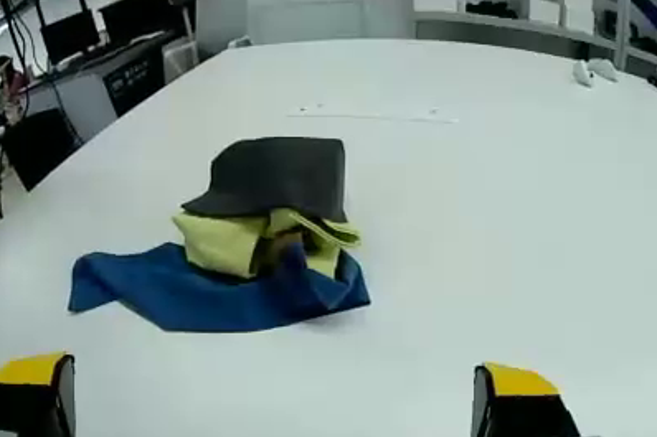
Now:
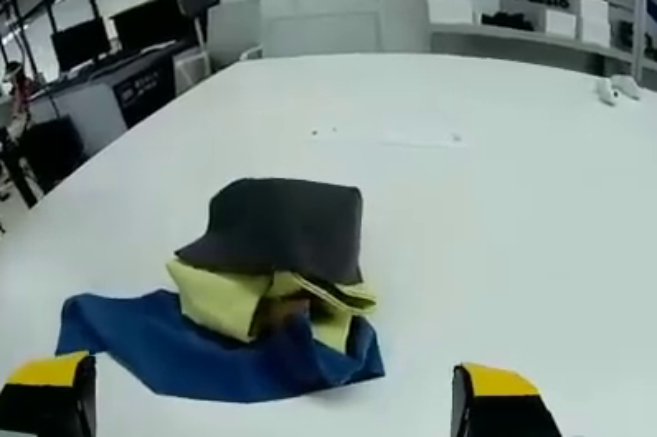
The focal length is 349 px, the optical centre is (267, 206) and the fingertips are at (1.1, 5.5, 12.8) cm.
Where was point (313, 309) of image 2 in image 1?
[306, 241]
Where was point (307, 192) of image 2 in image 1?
[297, 145]
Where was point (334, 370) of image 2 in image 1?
[326, 293]
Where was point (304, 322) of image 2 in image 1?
[299, 252]
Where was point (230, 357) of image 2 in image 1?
[232, 292]
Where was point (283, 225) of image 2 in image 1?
[277, 174]
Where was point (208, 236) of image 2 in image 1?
[211, 191]
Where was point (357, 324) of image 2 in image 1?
[344, 257]
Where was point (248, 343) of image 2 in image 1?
[249, 279]
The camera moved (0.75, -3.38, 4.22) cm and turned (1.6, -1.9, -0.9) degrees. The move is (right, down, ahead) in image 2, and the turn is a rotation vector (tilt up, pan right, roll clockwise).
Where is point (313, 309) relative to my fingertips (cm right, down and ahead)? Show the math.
Same point in image 1: (306, 241)
Lens distortion: small
Without the rotation = (306, 241) rotated by (-1.6, 1.9, 0.9) degrees = (317, 252)
Shift in y = 252 - 309 = -57 px
Pixels from centre = 252 - 206 = 46 px
Depth = (focal length × move down - pixels from centre × move ahead) / shift = (349 × (-3.38) - 46 × 4.22) / (-57) = (-1179.62 - 194.12) / (-57) = -1373.74 / (-57) = 24.1 cm
Right of the camera ≈ 3.3 cm
Down from the camera ≈ 7.4 cm
Offset = (right, down, depth) - fingertips = (3.3, 7.4, 24.1) - (1.1, 5.5, 12.8) = (2.2, 1.9, 11.3) cm
Would the fingertips close on that exact spot? no
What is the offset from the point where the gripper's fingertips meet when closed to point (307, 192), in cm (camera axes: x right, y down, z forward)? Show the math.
Same point in image 1: (297, 145)
Lens distortion: small
Without the rotation = (297, 145) rotated by (-1.6, 1.9, 0.9) degrees = (309, 155)
Shift in y = 155 - 192 = -37 px
Pixels from centre = 155 - 206 = -51 px
Depth = (focal length × move down - pixels from centre × move ahead) / shift = (349 × (-3.38) - (-51) × 4.22) / (-37) = (-1179.62 - (-215.22)) / (-37) = -964.4 / (-37) = 26.1 cm
Right of the camera = (x - centre x) × depth / focal length = (307 - 267) × 26.1 / 349 = 3.0 cm
Down from the camera = (y - centre y) × depth / focal length = (192 - 206) × 26.1 / 349 = -1.0 cm
Offset = (right, down, depth) - fingertips = (3.0, -1.0, 26.1) - (1.1, 5.5, 12.8) = (1.9, -6.5, 13.3) cm
Would the fingertips close on that exact spot? no
